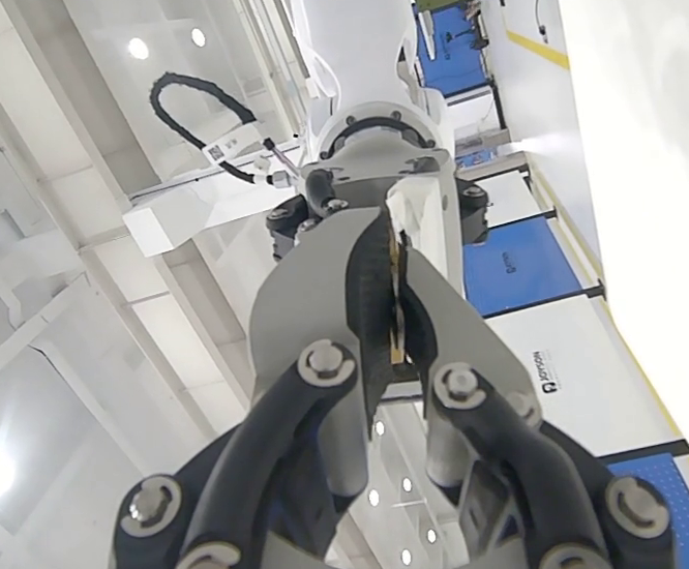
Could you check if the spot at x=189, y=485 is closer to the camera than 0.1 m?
Yes
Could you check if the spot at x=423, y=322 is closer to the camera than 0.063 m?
No
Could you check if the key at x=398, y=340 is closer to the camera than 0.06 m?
No
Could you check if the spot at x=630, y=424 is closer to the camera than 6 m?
Yes
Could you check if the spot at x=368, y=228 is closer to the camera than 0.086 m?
No
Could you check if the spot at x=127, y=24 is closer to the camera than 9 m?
Yes
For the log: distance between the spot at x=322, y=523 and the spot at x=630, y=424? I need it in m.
2.962 m
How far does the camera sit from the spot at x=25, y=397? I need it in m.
3.143 m
